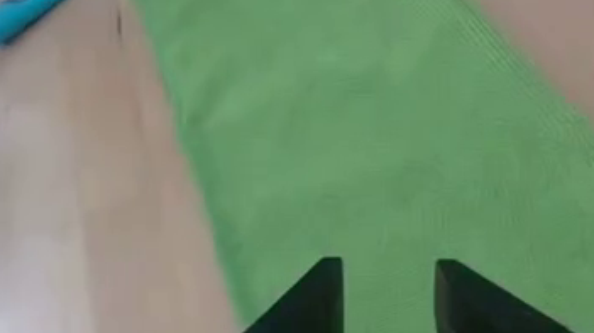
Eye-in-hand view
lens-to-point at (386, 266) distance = 200 mm.
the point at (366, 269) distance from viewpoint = 203 mm.
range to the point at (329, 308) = 81 mm.
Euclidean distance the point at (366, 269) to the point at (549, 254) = 65 mm.
